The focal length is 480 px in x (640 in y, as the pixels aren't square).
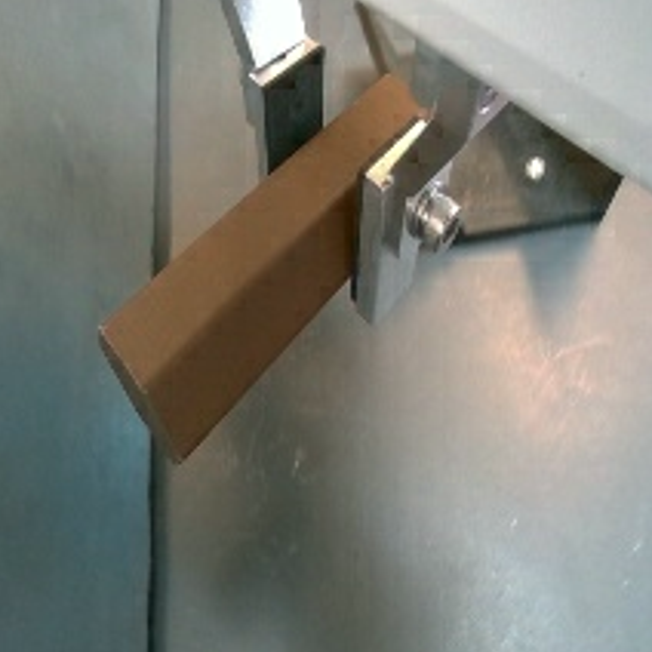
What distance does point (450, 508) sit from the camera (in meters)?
0.18

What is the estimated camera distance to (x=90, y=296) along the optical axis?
0.18 meters

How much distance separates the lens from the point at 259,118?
14.0 cm

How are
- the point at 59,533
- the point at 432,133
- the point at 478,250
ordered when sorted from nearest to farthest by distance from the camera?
1. the point at 432,133
2. the point at 59,533
3. the point at 478,250

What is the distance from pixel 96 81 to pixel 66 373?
0.436 ft

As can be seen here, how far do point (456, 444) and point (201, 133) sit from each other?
0.19 m

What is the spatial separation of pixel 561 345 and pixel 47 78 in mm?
248

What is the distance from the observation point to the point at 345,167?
0.449ft

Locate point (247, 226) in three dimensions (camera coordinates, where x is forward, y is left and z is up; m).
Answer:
(0.125, 0.021, 0.020)

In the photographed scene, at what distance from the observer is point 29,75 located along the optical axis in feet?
0.68

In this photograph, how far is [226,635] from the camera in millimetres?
158

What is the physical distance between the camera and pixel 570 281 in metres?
0.23

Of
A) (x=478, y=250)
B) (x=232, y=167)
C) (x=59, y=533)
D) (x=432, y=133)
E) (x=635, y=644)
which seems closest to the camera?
(x=432, y=133)

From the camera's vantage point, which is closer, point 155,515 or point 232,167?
point 155,515

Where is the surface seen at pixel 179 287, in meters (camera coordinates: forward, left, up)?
(0.116, 0.036, 0.007)

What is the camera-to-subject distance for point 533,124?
0.27 metres

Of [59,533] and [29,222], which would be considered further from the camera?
[29,222]

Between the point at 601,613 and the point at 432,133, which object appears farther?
the point at 601,613

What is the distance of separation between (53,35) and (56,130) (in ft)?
0.17

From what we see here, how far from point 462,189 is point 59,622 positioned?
0.22m

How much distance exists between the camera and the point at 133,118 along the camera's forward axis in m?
0.25

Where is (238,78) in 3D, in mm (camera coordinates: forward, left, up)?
(301, 55, 117)

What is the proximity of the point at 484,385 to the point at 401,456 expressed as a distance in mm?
45
